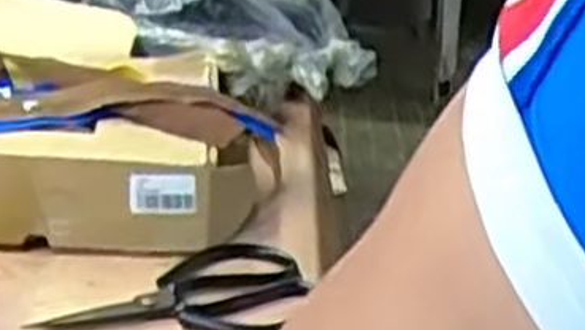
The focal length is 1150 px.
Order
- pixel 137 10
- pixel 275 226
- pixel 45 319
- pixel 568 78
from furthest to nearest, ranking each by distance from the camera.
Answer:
pixel 137 10 → pixel 275 226 → pixel 45 319 → pixel 568 78

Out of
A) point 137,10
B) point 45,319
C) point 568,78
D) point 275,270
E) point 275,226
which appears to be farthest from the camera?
point 137,10

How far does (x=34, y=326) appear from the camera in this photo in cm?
78.0

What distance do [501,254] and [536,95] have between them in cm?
3.5

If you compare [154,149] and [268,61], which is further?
[268,61]

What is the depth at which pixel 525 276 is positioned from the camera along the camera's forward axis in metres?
0.245

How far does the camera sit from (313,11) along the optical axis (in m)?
1.205

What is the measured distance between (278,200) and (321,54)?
0.167 metres

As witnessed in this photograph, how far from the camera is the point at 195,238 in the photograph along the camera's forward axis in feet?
2.880

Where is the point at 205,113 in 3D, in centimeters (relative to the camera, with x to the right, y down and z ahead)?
(-7.0, -4.1, 92.0)

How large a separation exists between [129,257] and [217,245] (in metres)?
0.074

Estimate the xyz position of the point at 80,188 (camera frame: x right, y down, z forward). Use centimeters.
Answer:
(-16.1, 1.7, 86.3)

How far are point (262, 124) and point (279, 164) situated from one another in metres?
0.042

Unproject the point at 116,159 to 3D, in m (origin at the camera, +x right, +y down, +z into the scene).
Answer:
(-0.134, -0.004, 0.871)

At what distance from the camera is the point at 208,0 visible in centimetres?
111.4

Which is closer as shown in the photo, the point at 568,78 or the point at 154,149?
the point at 568,78

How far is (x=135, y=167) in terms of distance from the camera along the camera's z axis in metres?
0.865

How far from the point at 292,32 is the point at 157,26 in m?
0.129

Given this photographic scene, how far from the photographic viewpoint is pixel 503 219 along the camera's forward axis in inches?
9.82

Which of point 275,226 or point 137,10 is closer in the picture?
point 275,226

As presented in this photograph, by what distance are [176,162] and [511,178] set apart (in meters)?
0.628

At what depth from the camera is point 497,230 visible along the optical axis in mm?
251

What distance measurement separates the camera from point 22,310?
806 mm
